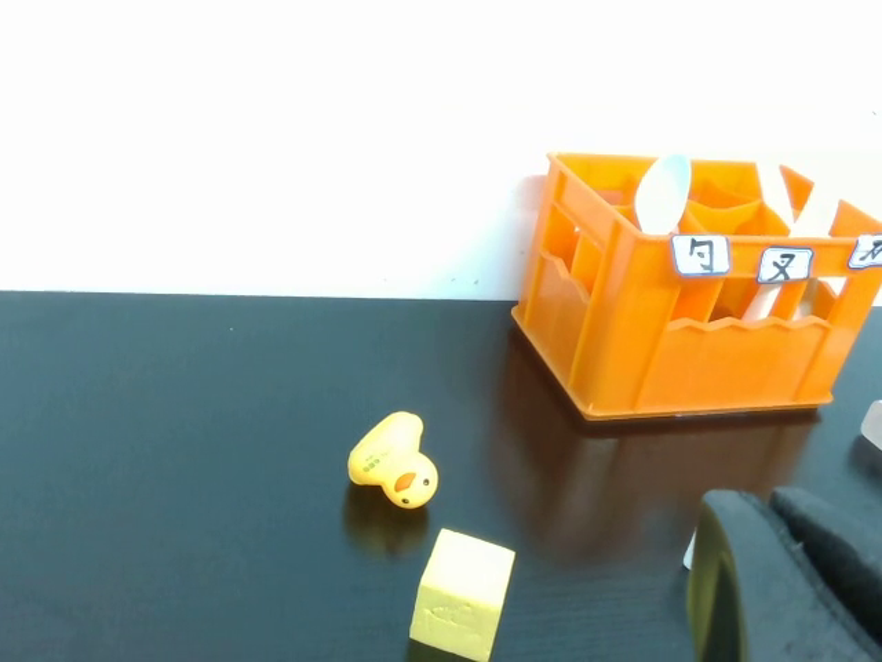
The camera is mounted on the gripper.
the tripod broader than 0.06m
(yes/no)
not found
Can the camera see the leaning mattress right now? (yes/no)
no
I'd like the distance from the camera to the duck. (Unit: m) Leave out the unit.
0.443
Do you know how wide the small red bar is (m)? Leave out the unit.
not found
